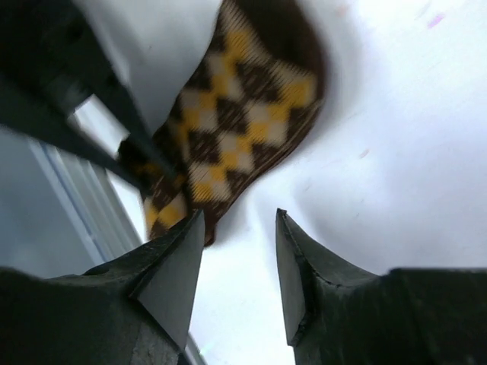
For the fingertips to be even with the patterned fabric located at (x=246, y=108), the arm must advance six centimetres.
